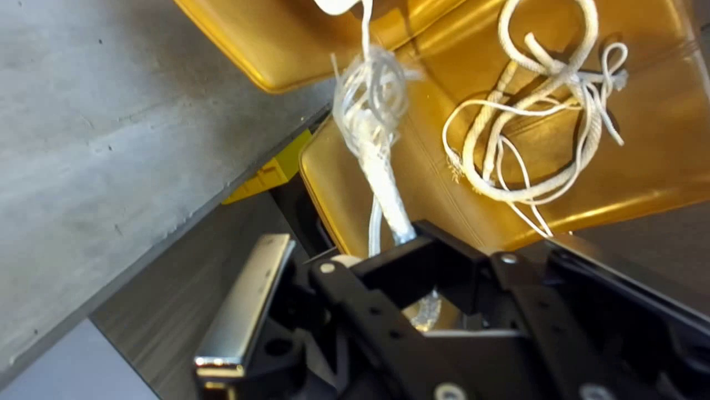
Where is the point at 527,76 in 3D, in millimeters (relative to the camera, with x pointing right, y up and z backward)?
(263, 187, -620)

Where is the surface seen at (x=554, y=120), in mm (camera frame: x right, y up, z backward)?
(315, 125, -640)

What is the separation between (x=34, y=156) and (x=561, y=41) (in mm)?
675

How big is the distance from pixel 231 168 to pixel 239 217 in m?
0.931

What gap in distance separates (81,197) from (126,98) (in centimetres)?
15.9

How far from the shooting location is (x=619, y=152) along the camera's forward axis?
63.4 cm

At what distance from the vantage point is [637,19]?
554 mm

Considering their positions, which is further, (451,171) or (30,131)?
(451,171)

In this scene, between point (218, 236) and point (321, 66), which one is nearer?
point (321, 66)

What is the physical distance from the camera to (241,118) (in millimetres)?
738

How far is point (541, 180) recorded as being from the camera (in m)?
0.691

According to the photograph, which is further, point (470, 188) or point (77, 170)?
point (470, 188)

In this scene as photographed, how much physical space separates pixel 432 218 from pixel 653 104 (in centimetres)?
36.2

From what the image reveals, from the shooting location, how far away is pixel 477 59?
24.71 inches

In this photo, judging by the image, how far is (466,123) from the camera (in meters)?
0.680

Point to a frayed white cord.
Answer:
(385, 185)

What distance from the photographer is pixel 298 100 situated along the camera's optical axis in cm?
90.9

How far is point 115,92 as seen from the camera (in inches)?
20.73
